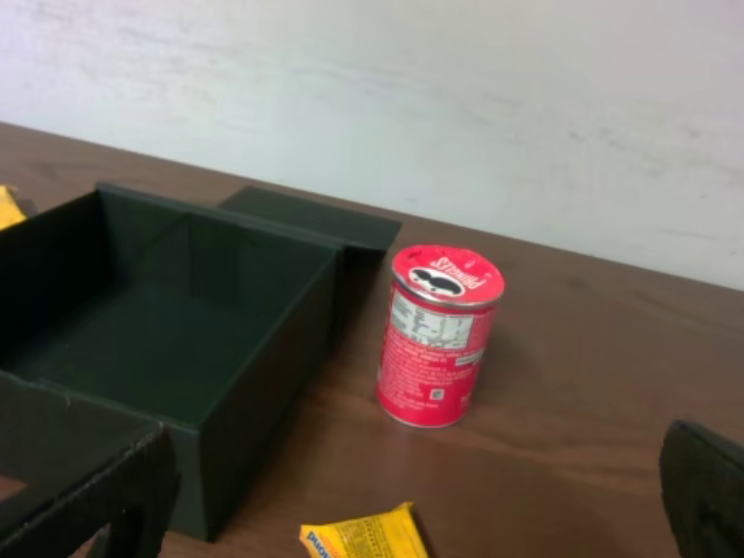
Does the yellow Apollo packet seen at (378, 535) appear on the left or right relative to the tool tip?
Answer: left
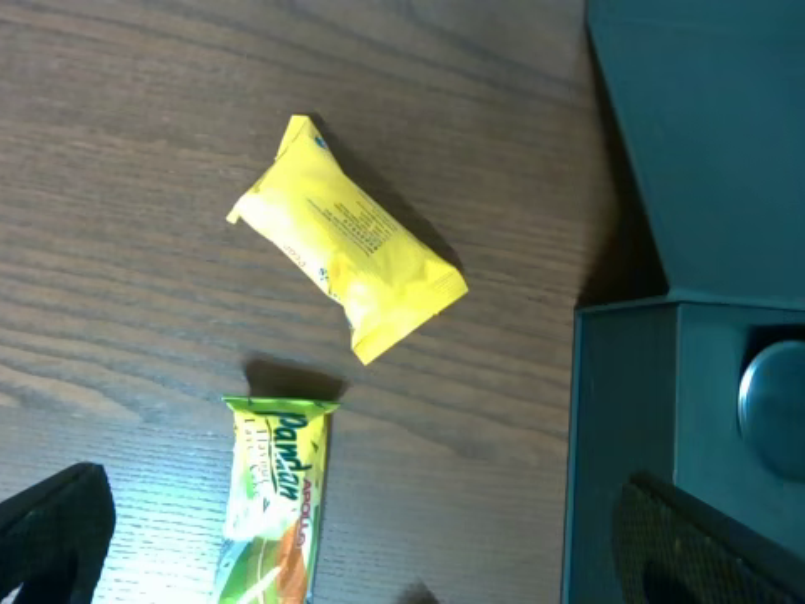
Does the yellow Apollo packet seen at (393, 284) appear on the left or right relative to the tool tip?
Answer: right
